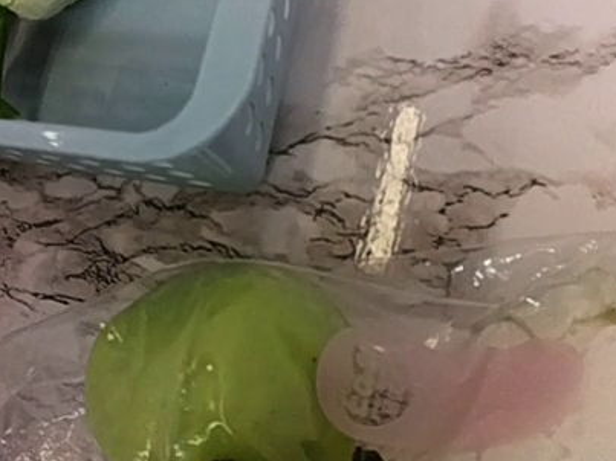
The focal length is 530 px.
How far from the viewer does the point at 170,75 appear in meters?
0.180

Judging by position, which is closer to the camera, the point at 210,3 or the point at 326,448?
the point at 326,448

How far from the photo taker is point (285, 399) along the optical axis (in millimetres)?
100

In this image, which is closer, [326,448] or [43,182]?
[326,448]

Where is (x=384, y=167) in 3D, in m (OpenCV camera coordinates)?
(0.025, -0.021, 0.170)

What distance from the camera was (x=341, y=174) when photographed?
17.1cm

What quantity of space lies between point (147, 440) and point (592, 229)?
147 millimetres

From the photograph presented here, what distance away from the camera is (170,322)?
0.111 m

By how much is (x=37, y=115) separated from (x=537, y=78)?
189 millimetres

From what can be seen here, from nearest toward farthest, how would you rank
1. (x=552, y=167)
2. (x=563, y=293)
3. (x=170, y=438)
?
(x=170, y=438)
(x=563, y=293)
(x=552, y=167)

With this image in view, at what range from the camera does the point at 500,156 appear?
0.542 feet

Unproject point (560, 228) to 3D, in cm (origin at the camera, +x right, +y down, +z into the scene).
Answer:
(8.3, 0.0, 16.0)

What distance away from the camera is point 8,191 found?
187mm

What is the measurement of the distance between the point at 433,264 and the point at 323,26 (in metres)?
0.092

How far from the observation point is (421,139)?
0.169 metres

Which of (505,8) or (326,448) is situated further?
(505,8)

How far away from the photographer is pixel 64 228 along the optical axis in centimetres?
18.1

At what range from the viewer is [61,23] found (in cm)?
19.1

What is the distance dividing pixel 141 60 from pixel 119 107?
0.065 ft

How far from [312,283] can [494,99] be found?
0.087 meters

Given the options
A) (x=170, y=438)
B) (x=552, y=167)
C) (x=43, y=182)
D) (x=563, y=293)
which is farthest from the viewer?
(x=43, y=182)

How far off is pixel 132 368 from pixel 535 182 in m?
0.134

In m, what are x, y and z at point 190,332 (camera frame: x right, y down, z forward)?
(-0.024, 0.021, 0.107)
